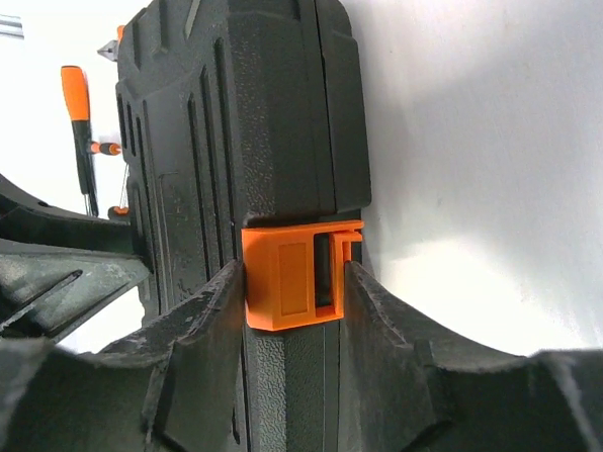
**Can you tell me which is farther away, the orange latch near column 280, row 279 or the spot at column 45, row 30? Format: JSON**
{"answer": "spot at column 45, row 30"}

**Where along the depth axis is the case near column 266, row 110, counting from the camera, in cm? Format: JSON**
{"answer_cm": 13.5}

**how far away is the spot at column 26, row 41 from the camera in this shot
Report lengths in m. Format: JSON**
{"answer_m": 0.712}

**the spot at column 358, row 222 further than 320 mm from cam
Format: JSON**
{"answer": false}

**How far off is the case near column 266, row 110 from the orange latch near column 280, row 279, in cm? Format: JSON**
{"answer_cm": 5.9}

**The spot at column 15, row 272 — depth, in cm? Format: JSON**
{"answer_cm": 20.1}

